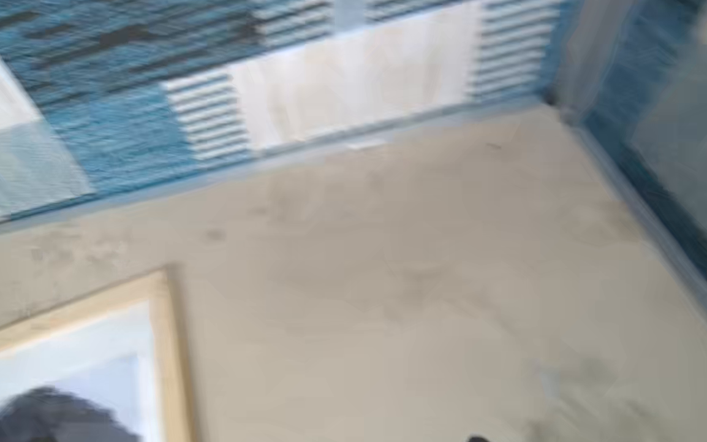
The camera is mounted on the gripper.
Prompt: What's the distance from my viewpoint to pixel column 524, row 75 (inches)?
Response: About 20.4in

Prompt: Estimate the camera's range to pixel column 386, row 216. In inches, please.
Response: About 16.2in

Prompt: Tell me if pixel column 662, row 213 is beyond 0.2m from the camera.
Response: Yes

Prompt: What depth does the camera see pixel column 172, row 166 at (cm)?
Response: About 48.0cm

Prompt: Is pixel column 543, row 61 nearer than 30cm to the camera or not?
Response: No

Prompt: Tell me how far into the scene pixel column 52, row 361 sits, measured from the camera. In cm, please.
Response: About 33.1cm

